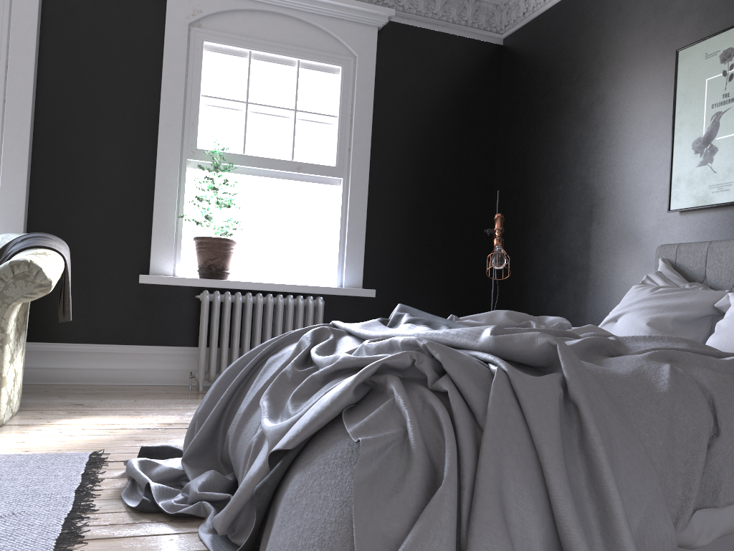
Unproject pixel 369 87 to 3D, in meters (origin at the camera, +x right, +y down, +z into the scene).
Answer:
(0.02, -1.83, 5.80)

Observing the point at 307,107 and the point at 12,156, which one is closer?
the point at 12,156

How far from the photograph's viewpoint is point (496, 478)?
1.48 metres

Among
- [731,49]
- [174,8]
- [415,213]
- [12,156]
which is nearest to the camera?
[731,49]

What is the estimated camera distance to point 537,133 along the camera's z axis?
576cm

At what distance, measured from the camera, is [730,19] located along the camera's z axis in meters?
3.88

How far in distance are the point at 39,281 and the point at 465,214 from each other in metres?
4.00

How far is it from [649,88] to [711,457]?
3.38m

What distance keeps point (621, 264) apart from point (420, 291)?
2020mm

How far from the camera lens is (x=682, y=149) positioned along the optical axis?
13.5 ft

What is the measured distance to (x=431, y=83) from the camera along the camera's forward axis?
6163mm

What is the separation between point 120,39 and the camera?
522cm

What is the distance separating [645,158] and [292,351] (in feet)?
10.2

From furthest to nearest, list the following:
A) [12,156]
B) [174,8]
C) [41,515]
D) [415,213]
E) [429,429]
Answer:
[415,213], [174,8], [12,156], [41,515], [429,429]

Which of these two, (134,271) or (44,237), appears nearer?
(44,237)

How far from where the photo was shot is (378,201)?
5.99 meters

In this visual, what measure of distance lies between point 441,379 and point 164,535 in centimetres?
115

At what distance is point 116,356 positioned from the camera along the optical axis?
5.21 m

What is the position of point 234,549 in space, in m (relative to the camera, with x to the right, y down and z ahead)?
(-0.43, 0.84, 2.05)

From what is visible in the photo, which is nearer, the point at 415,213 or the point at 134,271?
the point at 134,271

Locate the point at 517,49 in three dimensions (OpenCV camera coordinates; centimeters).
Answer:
(146, -231, 616)

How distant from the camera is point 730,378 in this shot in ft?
7.03

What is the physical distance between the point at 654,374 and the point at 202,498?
1644 millimetres
